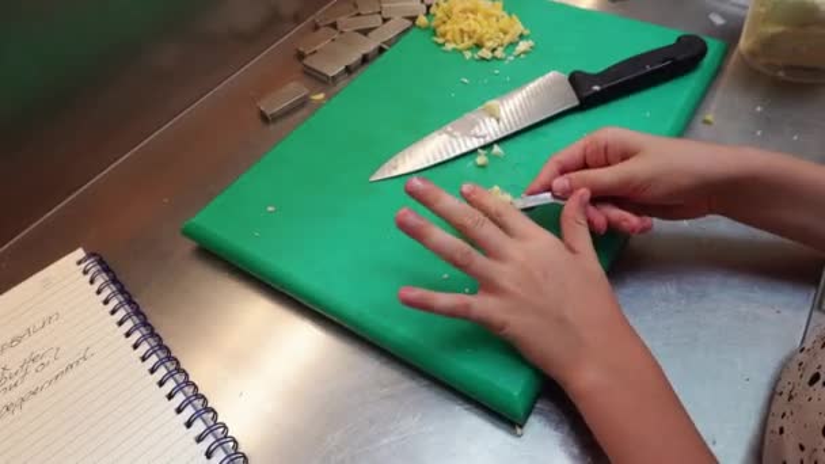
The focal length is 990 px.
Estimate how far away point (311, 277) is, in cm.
72.1
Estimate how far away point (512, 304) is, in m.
0.643
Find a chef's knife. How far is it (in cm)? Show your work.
Location: (546, 103)
Opposite edges: (369, 179), (706, 44)
Span in the image = √((706 − 369)² + (179 − 44)²) = 363 px
Physical span ≈ 29.5 cm
Depth = focal length × physical span / span in the image = 990 × 29.5 / 363 = 80.5 cm
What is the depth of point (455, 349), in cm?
67.1
